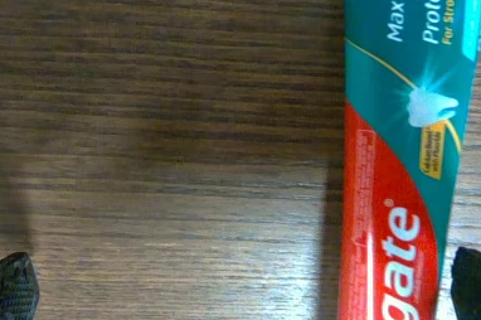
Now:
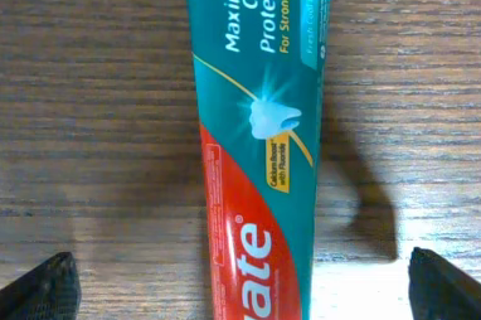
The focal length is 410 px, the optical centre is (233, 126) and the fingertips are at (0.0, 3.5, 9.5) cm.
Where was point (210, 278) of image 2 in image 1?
[341, 258]
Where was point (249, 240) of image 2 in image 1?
[398, 222]
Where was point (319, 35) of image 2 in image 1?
[479, 28]
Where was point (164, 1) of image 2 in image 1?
out of view
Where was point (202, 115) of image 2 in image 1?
[353, 101]
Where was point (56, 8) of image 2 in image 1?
out of view
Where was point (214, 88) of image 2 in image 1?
[372, 76]
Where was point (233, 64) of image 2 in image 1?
[394, 54]
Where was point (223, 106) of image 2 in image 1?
[380, 93]
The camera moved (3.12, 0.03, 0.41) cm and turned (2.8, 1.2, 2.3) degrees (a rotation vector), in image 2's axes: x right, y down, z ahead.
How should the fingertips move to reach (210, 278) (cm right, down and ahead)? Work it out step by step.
In image 1: (341, 258)
Lens distortion: small
With the camera's turn undone = (341, 258) rotated by (-2.8, -1.2, -2.3) degrees = (339, 275)
Disparity in x = 339 − 210 = 129 px
Pixels from centre = 339 − 233 = 106 px
Depth = (focal length × move right − pixels from centre × move ahead) ÷ disparity = (410 × 3.12 − 106 × 0.41) ÷ 129 = (1279.2 − 43.46) ÷ 129 = 1235.74 ÷ 129 = 9.6 cm
Right of the camera = (x − centre x) × depth ÷ focal length = (210 − 233) × 9.6 ÷ 410 = -0.5 cm
Down from the camera = (y − centre y) × depth ÷ focal length = (278 − 126) × 9.6 ÷ 410 = 3.6 cm
Offset = (right, down, depth) − fingertips = (-0.5, 3.6, 9.6) − (0.0, 3.5, 9.5) = (-0.5, 0.1, 0.1) cm
Between the fingers? yes
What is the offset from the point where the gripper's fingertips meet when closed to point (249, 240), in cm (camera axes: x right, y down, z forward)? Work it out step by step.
In image 1: (398, 222)
Lens distortion: small
With the camera's turn undone = (398, 222) rotated by (-2.8, -1.2, -2.3) degrees = (394, 236)
Disparity in x = 394 − 249 = 145 px
Pixels from centre = 394 − 233 = 161 px
Depth = (focal length × move right − pixels from centre × move ahead) ÷ disparity = (410 × 3.12 − 161 × 0.41) ÷ 145 = (1279.2 − 66.01) ÷ 145 = 1213.19 ÷ 145 = 8.4 cm
Right of the camera = (x − centre x) × depth ÷ focal length = (249 − 233) × 8.4 ÷ 410 = 0.3 cm
Down from the camera = (y − centre y) × depth ÷ focal length = (240 − 126) × 8.4 ÷ 410 = 2.3 cm
Offset = (right, down, depth) − fingertips = (0.3, 2.3, 8.4) − (0.0, 3.5, 9.5) = (0.3, -1.2, -1.1) cm
Between the fingers? maybe
